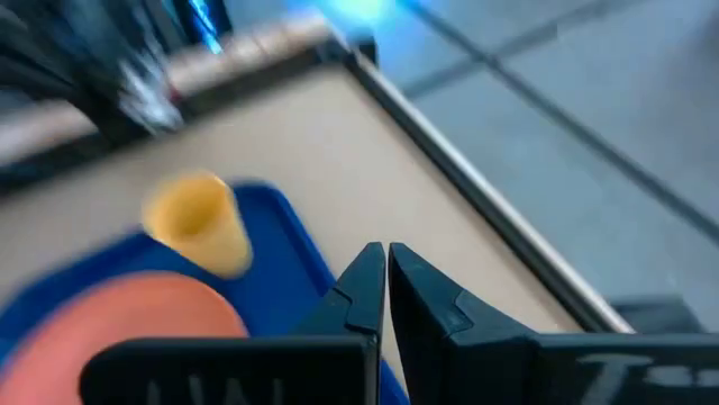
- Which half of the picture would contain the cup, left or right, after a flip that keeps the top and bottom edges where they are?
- Right.
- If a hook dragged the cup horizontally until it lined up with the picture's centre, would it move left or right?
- Right.
